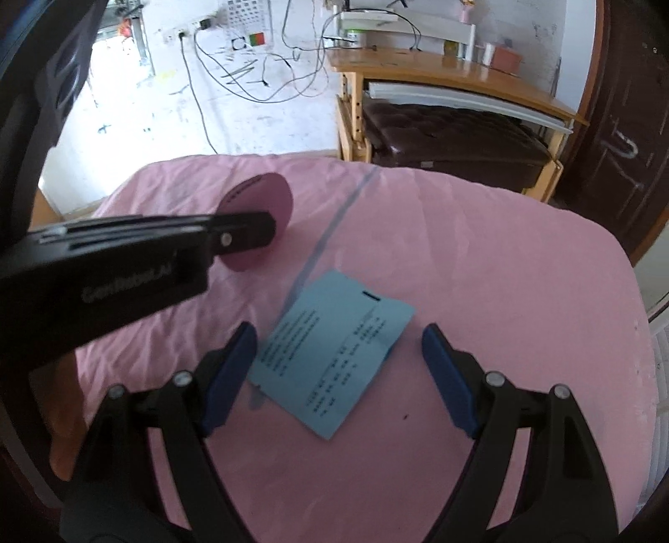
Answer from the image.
What's the distance to point column 464, row 391 from the camera position? Round it. Approx. 3 in.
What is the distance between the camera and point column 376, row 378? Round it. Approx. 4 in.
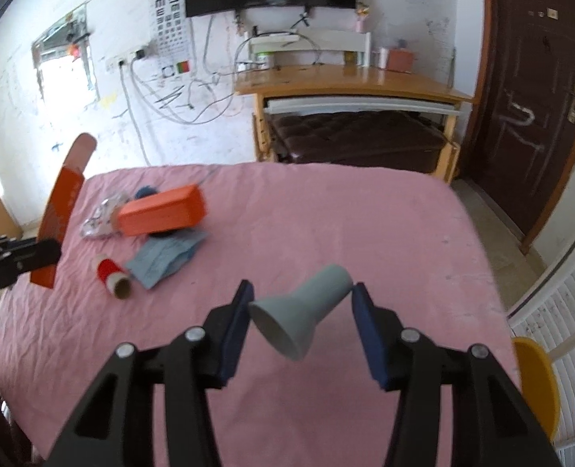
What's the distance to point column 196, row 64 from the camera position? Round it. Approx. 44 in.
What is the distance between the camera and point column 154, row 181? Round it. Approx. 11 in.
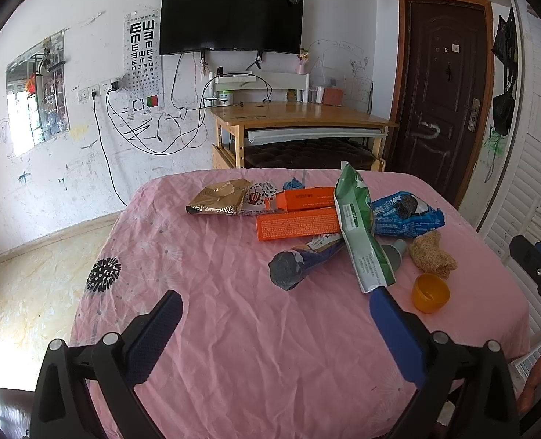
What's the distance to point column 216, row 413 from the camera position? Round it. Approx. 4 in.
What is the distance between the camera and point column 196, row 388? Round it. Approx. 5 in.
